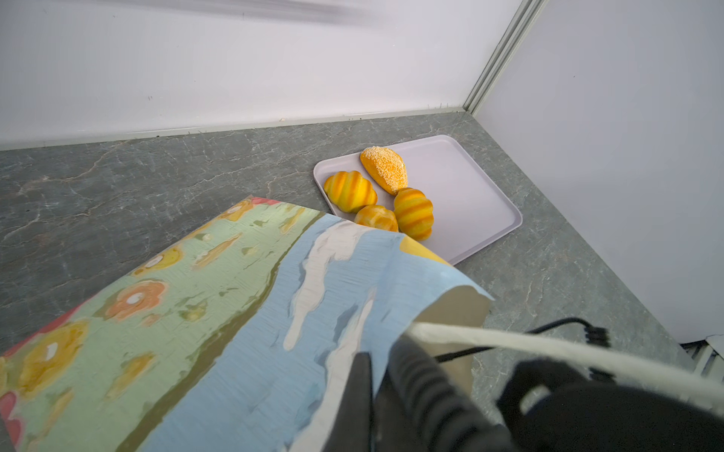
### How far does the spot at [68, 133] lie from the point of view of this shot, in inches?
15.2 in.

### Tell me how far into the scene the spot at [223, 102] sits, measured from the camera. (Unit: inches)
18.4 in.

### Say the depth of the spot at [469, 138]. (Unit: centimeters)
68.2 cm.

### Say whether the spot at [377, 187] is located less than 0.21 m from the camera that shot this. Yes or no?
No.

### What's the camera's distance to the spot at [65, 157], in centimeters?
36.7 cm.

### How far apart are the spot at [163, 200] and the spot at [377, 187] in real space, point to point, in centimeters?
34.2 cm.

